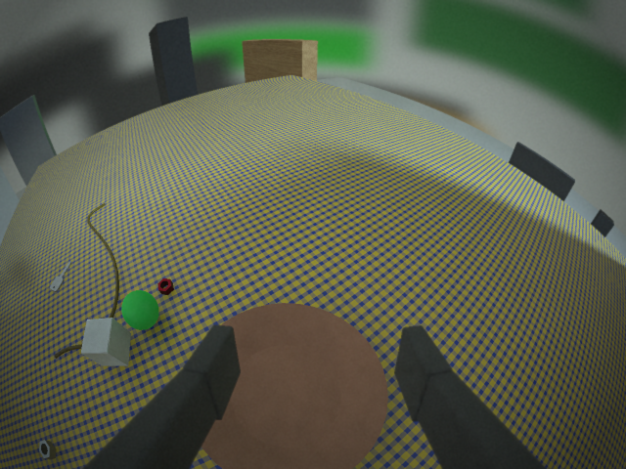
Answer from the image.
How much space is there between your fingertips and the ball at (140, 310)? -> approximately 19.0 centimetres
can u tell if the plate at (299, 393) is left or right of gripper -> left
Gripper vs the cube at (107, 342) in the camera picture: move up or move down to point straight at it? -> down
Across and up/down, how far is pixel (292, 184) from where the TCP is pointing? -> 3.9 centimetres left; 6.8 centimetres up
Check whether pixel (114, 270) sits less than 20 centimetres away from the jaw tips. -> no
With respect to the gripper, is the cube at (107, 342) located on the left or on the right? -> left
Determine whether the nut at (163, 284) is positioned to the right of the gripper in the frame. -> no
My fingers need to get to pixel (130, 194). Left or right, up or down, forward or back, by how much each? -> 33.0 centimetres left; 6.3 centimetres up; 29.1 centimetres forward
